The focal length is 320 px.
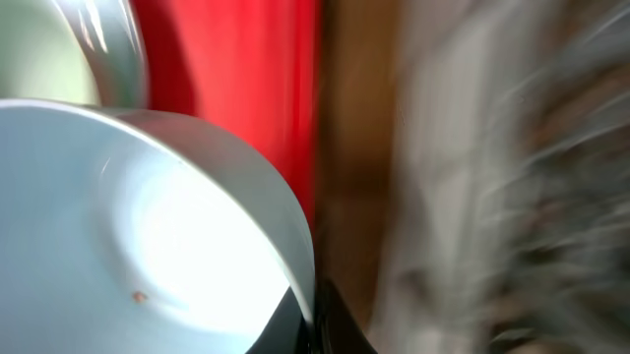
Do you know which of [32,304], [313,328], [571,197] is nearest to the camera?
[313,328]

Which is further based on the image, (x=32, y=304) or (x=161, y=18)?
(x=161, y=18)

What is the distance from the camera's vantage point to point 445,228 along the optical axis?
0.192m

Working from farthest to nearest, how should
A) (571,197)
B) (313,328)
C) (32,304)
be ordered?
(571,197)
(32,304)
(313,328)

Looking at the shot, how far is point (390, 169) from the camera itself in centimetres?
19.4

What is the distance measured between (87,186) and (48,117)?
0.033 m

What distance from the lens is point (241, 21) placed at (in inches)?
7.61

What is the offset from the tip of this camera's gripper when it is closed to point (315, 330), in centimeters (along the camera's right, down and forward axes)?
(0.1, 0.0, -2.3)

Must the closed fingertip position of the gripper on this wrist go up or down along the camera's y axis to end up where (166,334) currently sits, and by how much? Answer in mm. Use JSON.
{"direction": "down", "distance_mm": 30}

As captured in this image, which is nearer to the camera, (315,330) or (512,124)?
(315,330)

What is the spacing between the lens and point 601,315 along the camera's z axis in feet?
0.606

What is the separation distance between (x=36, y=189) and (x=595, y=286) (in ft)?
0.907

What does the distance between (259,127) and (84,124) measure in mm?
104

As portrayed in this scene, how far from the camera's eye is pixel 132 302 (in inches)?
5.22

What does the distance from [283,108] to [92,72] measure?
11.9 cm

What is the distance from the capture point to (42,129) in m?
0.101

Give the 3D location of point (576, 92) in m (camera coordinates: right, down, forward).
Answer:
(0.144, -0.045, 0.173)

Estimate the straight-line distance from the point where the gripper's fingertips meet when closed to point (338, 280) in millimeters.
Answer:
118

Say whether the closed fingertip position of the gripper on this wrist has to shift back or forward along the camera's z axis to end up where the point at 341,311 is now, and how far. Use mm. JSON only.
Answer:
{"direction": "back", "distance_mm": 24}

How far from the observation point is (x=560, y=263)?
18.3 cm

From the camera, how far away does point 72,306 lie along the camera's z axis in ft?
0.394

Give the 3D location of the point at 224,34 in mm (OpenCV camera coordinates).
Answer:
(-54, -87, 195)

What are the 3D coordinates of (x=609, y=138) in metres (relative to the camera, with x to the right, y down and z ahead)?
(0.162, -0.021, 0.173)

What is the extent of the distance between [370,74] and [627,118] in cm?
14.0

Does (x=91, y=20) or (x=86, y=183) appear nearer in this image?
(x=86, y=183)

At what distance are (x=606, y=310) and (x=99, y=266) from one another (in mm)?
267

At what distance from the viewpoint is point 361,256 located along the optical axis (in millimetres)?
203
